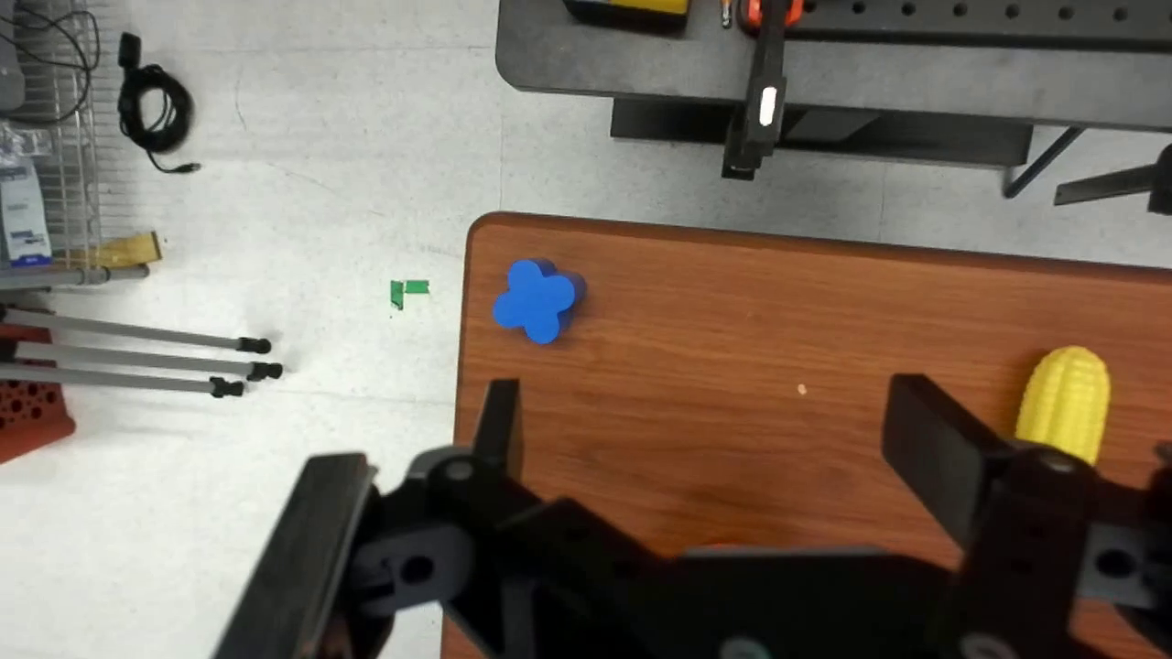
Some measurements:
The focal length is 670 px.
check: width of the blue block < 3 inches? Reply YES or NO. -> YES.
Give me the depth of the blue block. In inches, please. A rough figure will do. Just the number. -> 13
